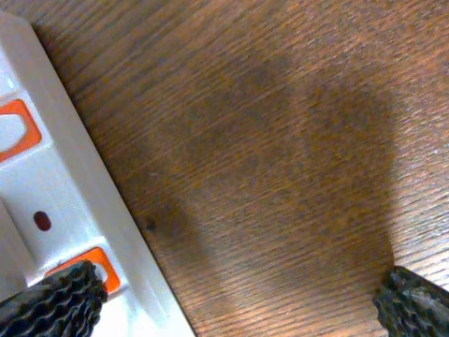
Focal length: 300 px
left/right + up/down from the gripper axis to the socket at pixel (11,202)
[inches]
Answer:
Slide 2.9 inches left and 0.8 inches up.
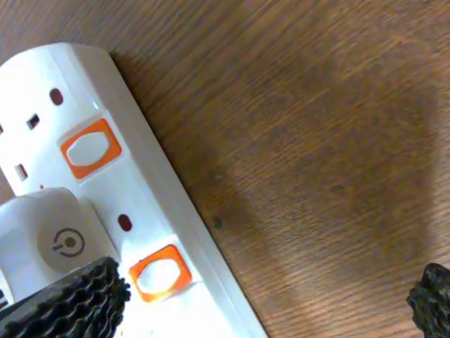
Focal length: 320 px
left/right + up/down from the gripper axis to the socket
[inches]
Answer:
Slide 2.9 inches left and 0.7 inches up.
